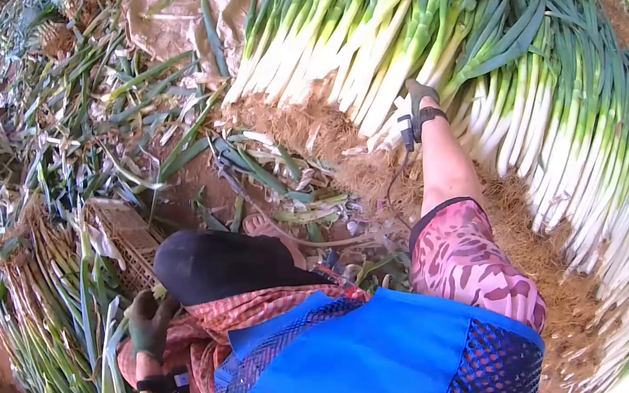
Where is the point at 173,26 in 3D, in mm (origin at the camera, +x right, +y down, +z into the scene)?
(-574, -732, 869)

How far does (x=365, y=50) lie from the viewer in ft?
2.060

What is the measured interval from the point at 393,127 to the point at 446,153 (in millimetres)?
246

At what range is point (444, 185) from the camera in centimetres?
34.6

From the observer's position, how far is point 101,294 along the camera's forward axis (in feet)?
1.709

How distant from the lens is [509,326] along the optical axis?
0.439 ft

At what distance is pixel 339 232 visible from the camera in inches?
35.89

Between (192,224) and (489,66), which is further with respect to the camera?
(192,224)

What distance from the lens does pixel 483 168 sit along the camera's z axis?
542mm

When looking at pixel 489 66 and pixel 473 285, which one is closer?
pixel 473 285

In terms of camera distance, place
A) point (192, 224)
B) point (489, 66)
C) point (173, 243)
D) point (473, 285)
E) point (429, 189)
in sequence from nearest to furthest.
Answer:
point (473, 285) → point (429, 189) → point (173, 243) → point (489, 66) → point (192, 224)

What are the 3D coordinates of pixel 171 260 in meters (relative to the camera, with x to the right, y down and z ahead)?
(-0.259, 0.119, 0.438)

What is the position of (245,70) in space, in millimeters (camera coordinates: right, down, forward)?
(-232, -447, 858)

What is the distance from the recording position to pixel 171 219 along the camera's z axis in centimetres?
85.8

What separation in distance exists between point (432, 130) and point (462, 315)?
0.349 m

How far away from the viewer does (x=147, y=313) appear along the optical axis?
38.1 centimetres

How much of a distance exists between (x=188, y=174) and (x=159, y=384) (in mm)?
715

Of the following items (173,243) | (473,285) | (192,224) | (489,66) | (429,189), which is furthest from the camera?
(192,224)

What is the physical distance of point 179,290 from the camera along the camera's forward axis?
17.04 inches

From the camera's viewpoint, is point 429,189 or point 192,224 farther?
point 192,224

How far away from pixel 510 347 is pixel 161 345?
1.555 feet

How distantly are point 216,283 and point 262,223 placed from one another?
15.43 inches

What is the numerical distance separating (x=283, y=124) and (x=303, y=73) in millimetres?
164
